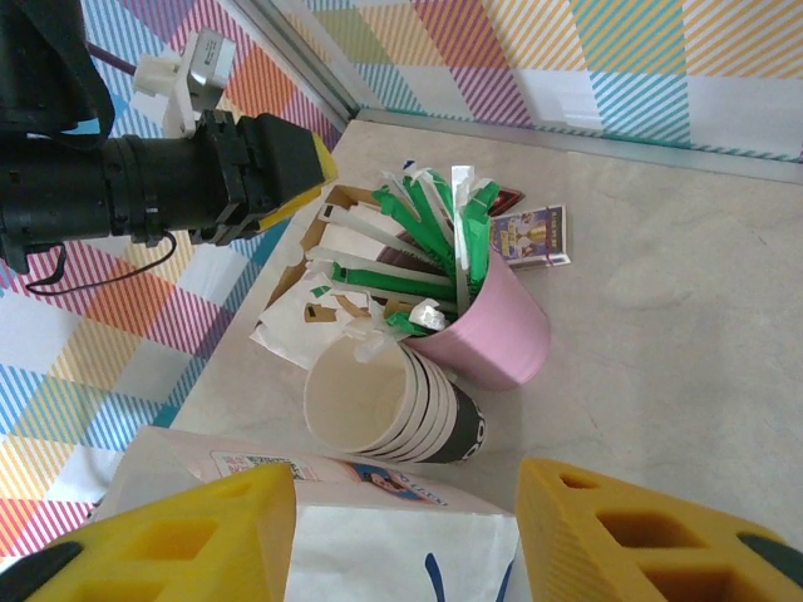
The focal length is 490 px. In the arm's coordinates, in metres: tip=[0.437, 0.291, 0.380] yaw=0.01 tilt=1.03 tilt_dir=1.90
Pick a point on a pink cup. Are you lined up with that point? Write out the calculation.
Pink cup: at (496, 332)
Going straight down, the gripper lands at: (628, 545)
Offset right in the picture ≈ -0.054 m
Offset up in the picture ≈ 0.148 m
Picture right, in the arm's axes = (cos(yaw), sin(yaw)) = (cos(0.01), sin(0.01)) = (1.000, 0.010)
Picture up, in the arm's axes = (-sin(yaw), cos(yaw)) = (-0.010, 1.000)
Move = offset right · picture right + offset up · picture up = -0.054 · (1.000, 0.010) + 0.148 · (-0.010, 1.000) = (-0.055, 0.147) m
Target = tip + move = (0.437, 0.291) + (-0.055, 0.147) = (0.382, 0.438) m
Distance to move = √((-0.055)² + 0.147²) = 0.157 m
Lined up (within 0.02 m)? 0.157 ≥ 0.02, so no
